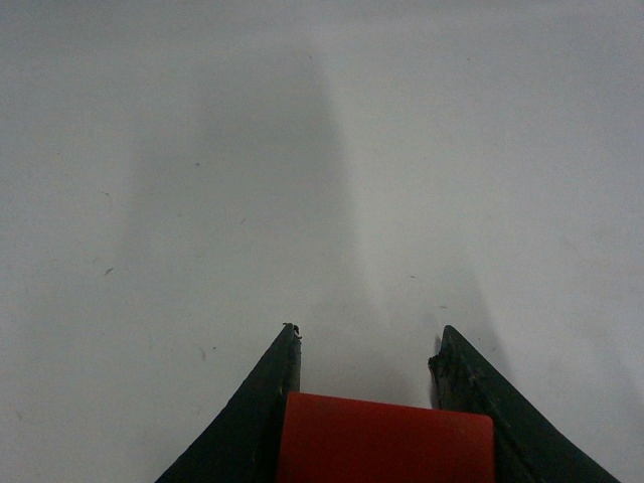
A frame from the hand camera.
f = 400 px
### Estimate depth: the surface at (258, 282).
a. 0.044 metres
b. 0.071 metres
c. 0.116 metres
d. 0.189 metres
c

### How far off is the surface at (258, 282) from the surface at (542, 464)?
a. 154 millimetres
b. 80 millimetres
b

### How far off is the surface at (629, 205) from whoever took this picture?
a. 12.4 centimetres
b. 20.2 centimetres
a

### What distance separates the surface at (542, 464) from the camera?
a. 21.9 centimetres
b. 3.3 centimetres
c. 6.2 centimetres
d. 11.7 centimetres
c

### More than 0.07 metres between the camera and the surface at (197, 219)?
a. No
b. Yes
b

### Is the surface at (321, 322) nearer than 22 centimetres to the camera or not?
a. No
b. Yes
b

